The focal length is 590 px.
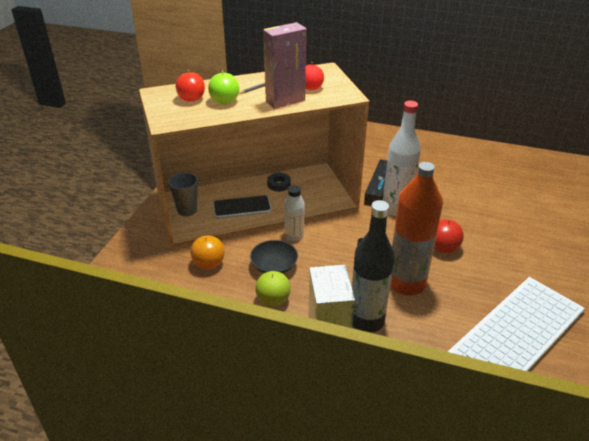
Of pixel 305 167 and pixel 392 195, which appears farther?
pixel 305 167

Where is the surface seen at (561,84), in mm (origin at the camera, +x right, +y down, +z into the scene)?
(745, -379, 1642)

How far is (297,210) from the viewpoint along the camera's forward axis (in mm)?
1379

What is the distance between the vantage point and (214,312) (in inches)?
34.84

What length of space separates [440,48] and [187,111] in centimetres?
79.9

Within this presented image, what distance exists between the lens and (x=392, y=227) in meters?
1.478

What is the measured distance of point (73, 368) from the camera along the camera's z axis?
112.7 centimetres

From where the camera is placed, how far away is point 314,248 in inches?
55.68

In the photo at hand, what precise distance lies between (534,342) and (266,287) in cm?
55.0

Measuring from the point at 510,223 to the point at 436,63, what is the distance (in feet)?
1.752

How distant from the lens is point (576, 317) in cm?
123.0

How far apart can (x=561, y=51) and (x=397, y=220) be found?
0.785 metres

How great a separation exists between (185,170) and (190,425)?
689 millimetres

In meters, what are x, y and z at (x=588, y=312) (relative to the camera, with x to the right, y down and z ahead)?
(0.629, 0.196, 1.258)

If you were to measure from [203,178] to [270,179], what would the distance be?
181 mm

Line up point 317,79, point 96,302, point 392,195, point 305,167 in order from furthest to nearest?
point 305,167 > point 392,195 > point 317,79 > point 96,302

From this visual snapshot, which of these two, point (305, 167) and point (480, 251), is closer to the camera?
point (480, 251)

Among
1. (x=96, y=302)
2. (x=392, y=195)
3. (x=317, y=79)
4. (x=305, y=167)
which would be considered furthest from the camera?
(x=305, y=167)

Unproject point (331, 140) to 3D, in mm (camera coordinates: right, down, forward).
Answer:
(102, -220, 1620)

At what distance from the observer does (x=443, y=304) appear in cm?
127.3

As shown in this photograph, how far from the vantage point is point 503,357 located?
1145 millimetres

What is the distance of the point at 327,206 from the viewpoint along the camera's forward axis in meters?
1.534
